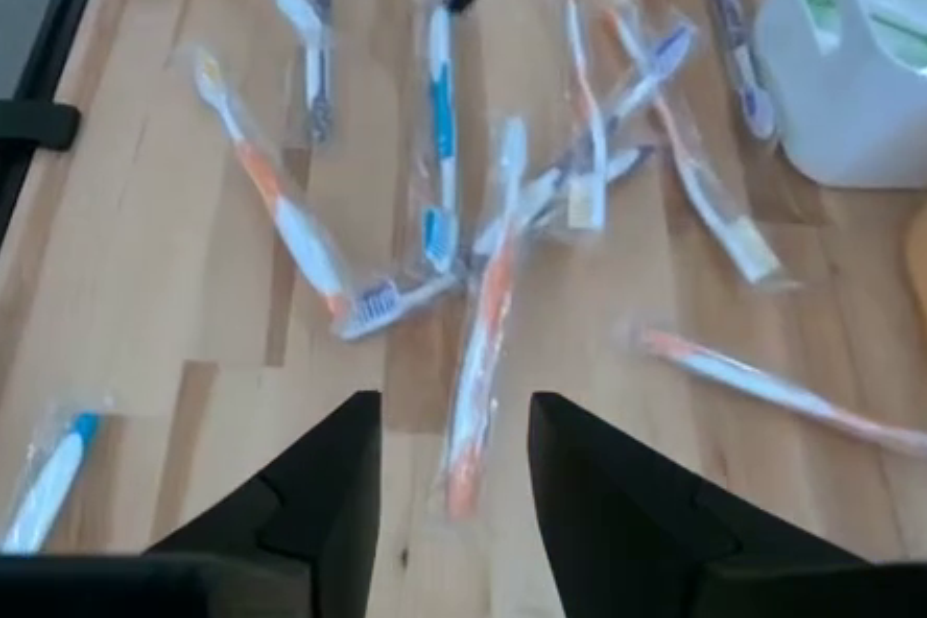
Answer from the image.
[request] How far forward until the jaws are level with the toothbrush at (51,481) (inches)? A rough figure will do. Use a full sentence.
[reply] Along the tool axis, the toothbrush at (51,481) sits beyond the tool tip by 5 inches.
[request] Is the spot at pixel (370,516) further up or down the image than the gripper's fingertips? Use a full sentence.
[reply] In the image, the spot at pixel (370,516) appears further down.
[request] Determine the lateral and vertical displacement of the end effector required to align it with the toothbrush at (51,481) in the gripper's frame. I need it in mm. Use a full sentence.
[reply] Aligning the claw with the toothbrush at (51,481) in the tool frame takes 145 millimetres left and 103 millimetres down.
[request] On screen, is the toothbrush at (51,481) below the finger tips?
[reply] Yes.
